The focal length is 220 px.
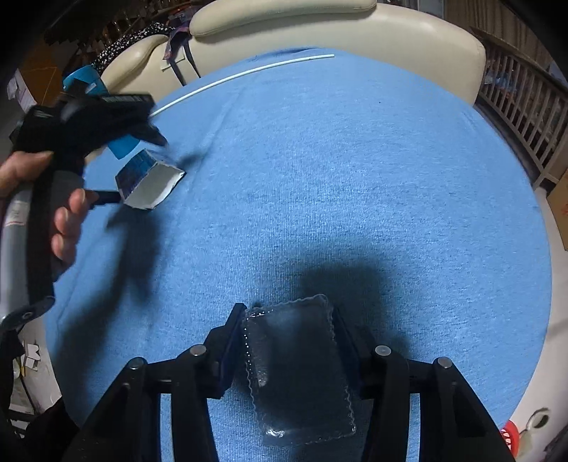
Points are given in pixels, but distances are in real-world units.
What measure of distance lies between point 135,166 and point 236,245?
0.529 ft

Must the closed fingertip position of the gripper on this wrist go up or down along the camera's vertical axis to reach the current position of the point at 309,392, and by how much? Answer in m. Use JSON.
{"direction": "down", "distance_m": 0.032}

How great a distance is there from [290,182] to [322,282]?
0.092m

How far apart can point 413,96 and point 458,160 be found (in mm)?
164

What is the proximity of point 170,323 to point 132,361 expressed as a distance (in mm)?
83

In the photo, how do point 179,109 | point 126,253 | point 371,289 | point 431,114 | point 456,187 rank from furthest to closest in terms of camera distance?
point 179,109
point 431,114
point 126,253
point 456,187
point 371,289

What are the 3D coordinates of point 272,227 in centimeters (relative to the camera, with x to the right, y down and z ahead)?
(-1.2, -1.7, 16.4)

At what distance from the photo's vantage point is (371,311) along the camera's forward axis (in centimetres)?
12.5

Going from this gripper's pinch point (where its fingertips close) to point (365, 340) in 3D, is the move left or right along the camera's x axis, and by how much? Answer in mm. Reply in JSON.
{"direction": "right", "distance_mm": 32}

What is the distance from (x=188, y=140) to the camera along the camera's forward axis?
0.845 feet

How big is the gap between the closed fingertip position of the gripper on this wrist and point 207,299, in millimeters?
61

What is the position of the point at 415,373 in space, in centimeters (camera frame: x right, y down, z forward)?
(5.1, 4.9, 6.5)

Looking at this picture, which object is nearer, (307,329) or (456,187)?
(307,329)

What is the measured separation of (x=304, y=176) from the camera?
0.600 ft

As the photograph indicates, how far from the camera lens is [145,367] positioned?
0.210 feet

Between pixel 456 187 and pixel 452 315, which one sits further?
pixel 456 187

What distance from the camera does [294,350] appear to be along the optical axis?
0.100 metres

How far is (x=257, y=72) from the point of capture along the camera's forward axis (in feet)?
1.186

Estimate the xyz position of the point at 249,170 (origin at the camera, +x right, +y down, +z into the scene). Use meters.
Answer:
(-0.036, -0.076, 0.198)

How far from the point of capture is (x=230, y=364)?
0.081 m

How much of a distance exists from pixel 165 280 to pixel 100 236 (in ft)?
0.527

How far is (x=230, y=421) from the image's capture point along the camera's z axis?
0.106 m

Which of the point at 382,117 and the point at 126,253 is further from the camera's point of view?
the point at 382,117

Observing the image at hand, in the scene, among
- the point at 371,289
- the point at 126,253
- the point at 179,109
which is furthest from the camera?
the point at 179,109

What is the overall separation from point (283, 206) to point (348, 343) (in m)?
0.117

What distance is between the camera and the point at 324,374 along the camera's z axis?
0.304 feet

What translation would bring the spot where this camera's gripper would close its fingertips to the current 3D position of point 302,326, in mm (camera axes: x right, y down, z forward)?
(7, 2, -23)
